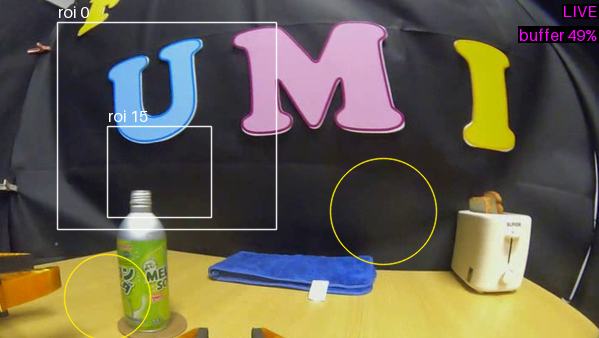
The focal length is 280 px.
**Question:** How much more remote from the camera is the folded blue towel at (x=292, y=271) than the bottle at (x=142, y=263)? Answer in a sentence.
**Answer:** The front-to-back separation from the bottle at (x=142, y=263) back to the folded blue towel at (x=292, y=271) is 27.2 cm.

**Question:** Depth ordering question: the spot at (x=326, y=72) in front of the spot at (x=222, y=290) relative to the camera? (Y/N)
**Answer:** N

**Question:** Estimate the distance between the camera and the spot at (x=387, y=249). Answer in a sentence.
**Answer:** The spot at (x=387, y=249) lies at roughly 62.7 cm from the camera.

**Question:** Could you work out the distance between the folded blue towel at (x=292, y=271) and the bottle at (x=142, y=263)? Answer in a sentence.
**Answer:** distance from the folded blue towel at (x=292, y=271) to the bottle at (x=142, y=263) is roughly 34.5 cm

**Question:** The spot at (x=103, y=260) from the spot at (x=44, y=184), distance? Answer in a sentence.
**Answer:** distance from the spot at (x=103, y=260) to the spot at (x=44, y=184) is roughly 40.0 cm

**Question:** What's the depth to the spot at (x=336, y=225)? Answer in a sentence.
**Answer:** The spot at (x=336, y=225) has a depth from the camera of 64.8 cm.

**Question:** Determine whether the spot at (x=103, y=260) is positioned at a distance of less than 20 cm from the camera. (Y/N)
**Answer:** N

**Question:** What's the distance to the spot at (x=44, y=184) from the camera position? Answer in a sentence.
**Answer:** The depth of the spot at (x=44, y=184) is 60.3 cm.

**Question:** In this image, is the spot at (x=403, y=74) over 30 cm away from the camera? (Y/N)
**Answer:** Y

